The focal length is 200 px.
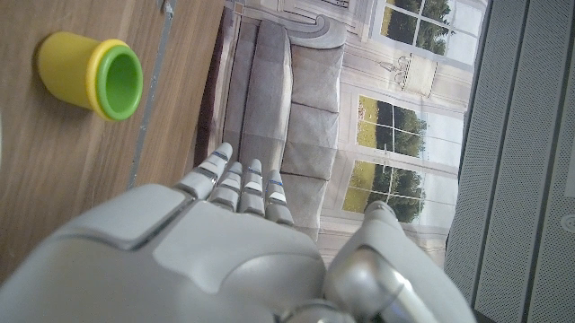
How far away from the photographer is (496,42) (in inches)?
45.49

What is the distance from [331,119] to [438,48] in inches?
18.14

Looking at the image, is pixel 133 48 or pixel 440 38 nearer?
pixel 133 48

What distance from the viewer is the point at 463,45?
0.69 meters

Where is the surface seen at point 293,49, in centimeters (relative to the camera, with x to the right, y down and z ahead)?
(0.8, -32.2, 58.6)

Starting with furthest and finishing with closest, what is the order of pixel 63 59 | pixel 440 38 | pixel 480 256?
pixel 480 256, pixel 440 38, pixel 63 59

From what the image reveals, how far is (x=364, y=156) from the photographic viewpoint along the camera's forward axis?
604mm

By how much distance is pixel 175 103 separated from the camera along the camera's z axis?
370mm

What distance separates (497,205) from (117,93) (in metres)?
1.55

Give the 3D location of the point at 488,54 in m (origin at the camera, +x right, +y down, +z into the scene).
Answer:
(1.159, -0.620, 1.171)

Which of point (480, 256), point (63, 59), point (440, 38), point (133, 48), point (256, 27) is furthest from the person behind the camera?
point (480, 256)

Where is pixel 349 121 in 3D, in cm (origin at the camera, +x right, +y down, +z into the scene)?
(17.7, -13.2, 60.6)

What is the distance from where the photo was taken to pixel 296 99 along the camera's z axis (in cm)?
57.3

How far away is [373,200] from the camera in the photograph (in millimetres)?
624

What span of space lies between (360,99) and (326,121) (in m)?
0.14

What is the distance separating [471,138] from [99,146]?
5.201 feet

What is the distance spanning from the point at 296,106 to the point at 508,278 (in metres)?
1.36

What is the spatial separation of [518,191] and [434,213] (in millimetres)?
744

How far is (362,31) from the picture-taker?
626mm

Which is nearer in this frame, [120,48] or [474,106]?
[120,48]

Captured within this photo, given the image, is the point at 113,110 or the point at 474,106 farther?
the point at 474,106

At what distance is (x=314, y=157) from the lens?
586mm

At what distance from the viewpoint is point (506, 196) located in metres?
1.04
